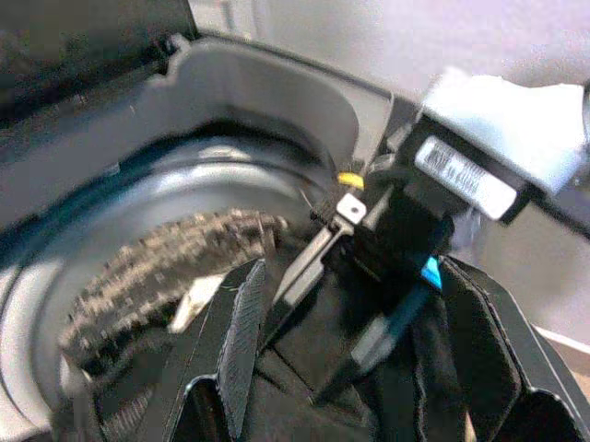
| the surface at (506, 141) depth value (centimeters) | 11 |
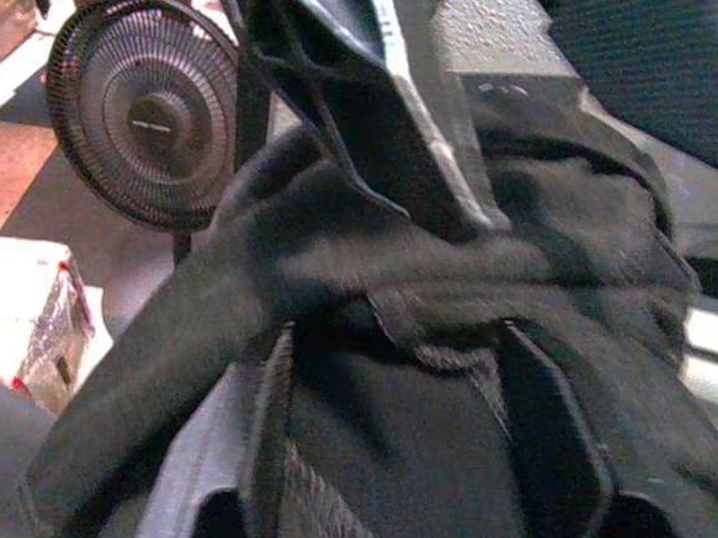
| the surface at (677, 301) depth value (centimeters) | 13 |
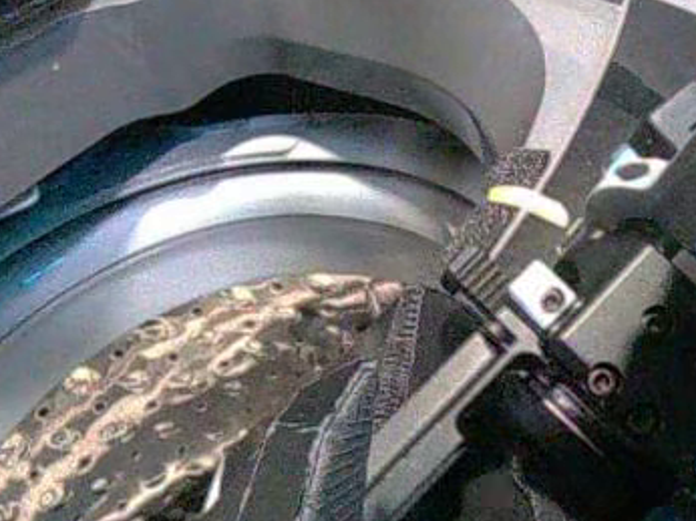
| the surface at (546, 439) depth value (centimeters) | 13 |
